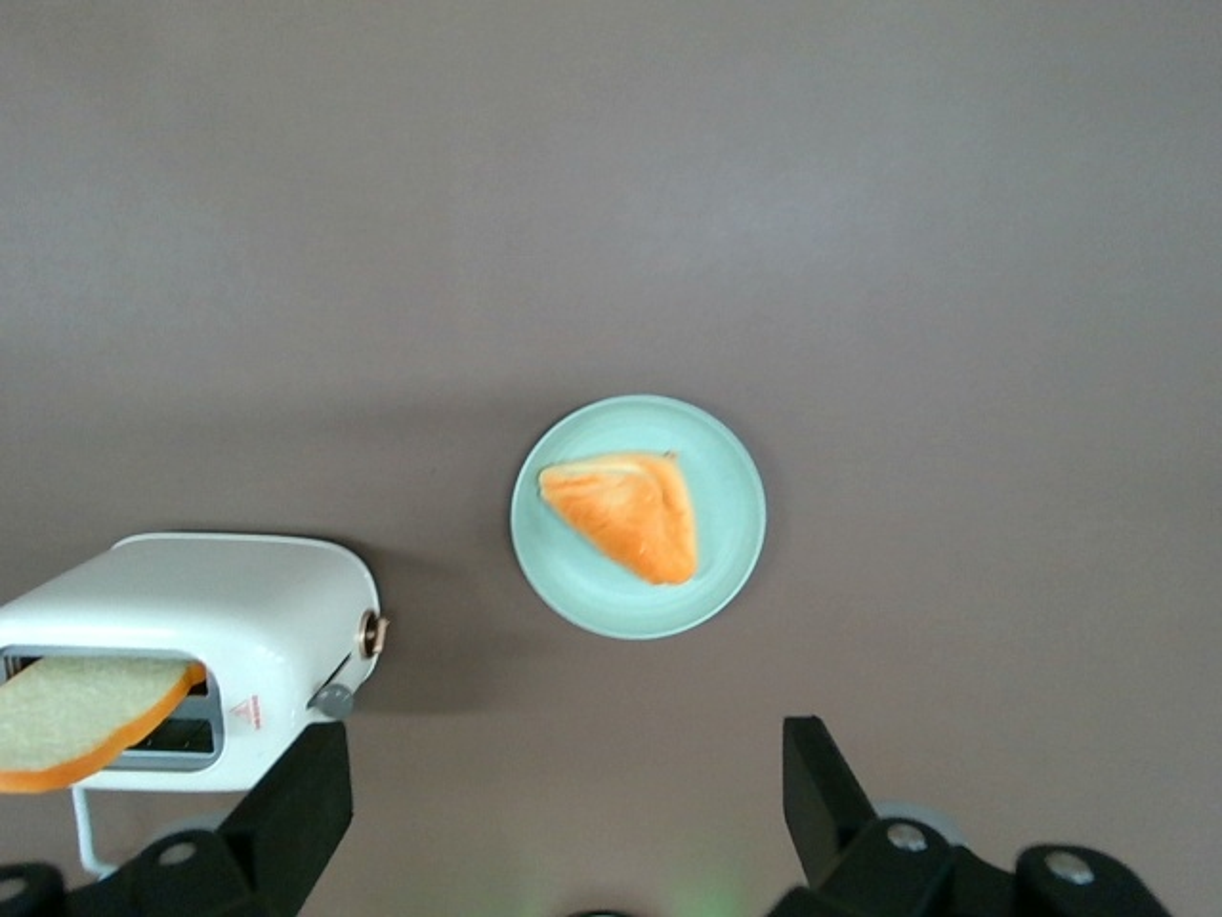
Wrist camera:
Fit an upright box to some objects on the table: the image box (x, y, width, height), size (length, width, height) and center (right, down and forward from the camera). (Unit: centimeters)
- light green plate: [512, 395, 254, 245], [19.9, 19.6, 1.8], [2.1, 4.9, 59.8] cm

